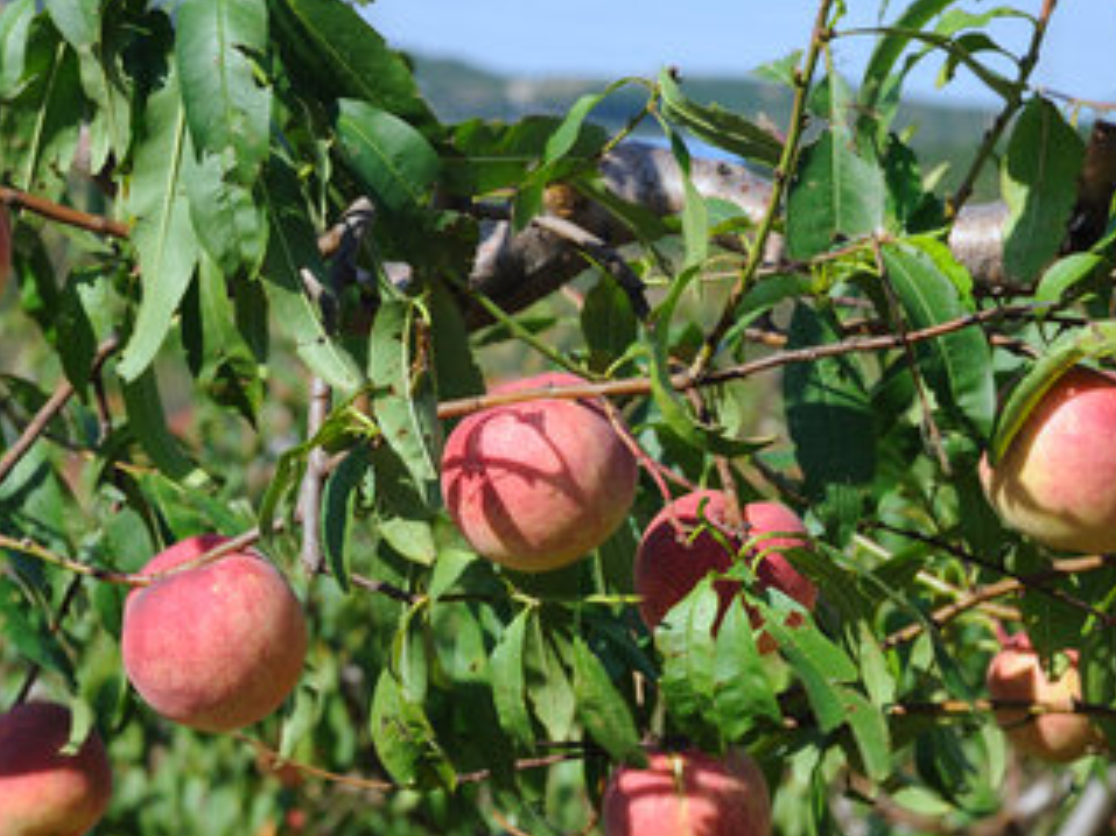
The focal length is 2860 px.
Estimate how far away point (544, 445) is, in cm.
102.5
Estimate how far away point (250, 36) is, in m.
1.006
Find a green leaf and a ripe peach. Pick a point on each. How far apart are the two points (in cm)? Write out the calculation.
Green leaf: pixel (159, 229), depth ≈ 105.3 cm
Ripe peach: pixel (1089, 466), depth ≈ 102.5 cm
Offset in the image plane ≈ 34.8 cm
Depth offset = 105.3 - 102.5 = 2.8 cm
Straight-line distance = sqrt(offset in the image plane^2 + depth offset^2) = sqrt(34.8^2 + 2.8^2) = 34.9 cm
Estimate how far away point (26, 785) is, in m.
1.282
